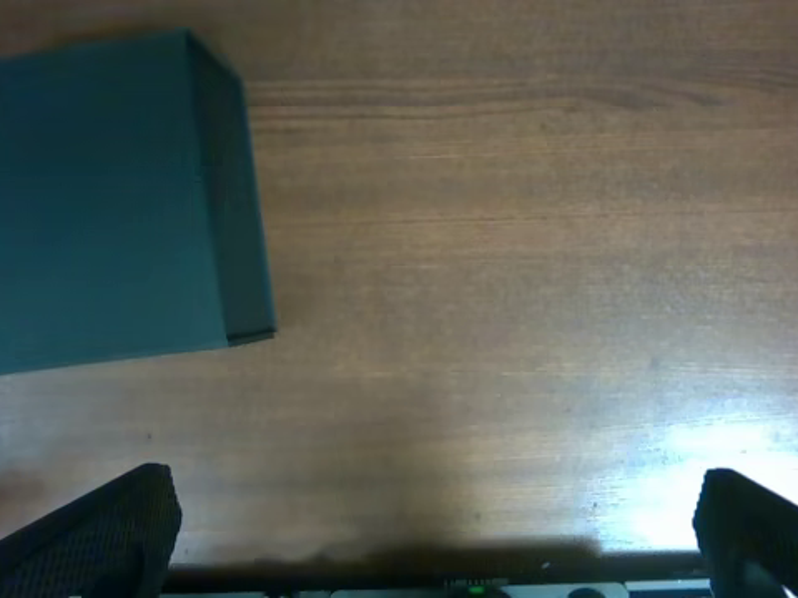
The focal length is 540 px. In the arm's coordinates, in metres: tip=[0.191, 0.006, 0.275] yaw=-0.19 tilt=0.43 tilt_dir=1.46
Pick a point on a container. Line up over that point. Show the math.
Container: at (67, 206)
Going straight down, the gripper lands at: (452, 349)
Error right in the image ≈ -0.219 m
Error up in the image ≈ 0.087 m
Image right, in the arm's axes = (cos(yaw), sin(yaw)) = (cos(-0.19), sin(-0.19)) = (0.982, -0.189)
Image up, in the arm's axes = (-sin(yaw), cos(yaw)) = (0.189, 0.982)
Move = error right × image right + error up × image up = -0.219 × (0.982, -0.189) + 0.087 × (0.189, 0.982) = (-0.199, 0.127) m
Target = tip + move = (0.191, 0.006) + (-0.199, 0.127) = (-0.008, 0.133) m
Distance to move = √((-0.199)² + 0.127²) = 0.236 m
Lined up already (within 0.02 m)? 0.236 ≥ 0.02, so no
